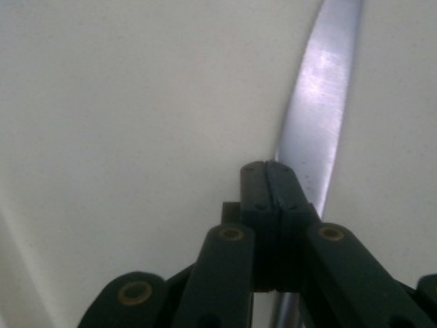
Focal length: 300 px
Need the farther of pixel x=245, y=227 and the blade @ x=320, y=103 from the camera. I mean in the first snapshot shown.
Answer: blade @ x=320, y=103
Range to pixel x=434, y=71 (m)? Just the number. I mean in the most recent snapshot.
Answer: 0.104
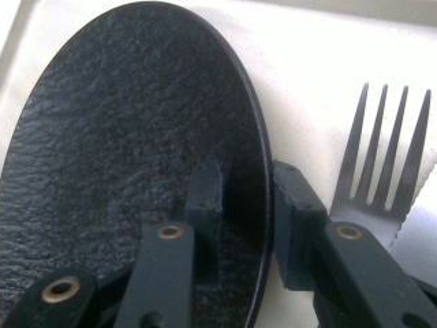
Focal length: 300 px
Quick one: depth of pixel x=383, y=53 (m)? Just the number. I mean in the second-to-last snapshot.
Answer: 0.107
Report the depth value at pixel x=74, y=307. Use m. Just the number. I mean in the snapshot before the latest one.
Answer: 0.123
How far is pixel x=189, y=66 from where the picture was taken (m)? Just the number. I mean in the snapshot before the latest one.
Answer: 0.118
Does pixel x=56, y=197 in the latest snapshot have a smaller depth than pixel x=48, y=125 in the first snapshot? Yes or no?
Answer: no
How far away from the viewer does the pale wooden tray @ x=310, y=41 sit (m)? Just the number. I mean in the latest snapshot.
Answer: 0.128
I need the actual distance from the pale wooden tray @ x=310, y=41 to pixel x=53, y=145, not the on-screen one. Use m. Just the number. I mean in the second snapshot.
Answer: 0.165
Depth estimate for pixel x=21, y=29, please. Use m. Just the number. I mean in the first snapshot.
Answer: 0.128
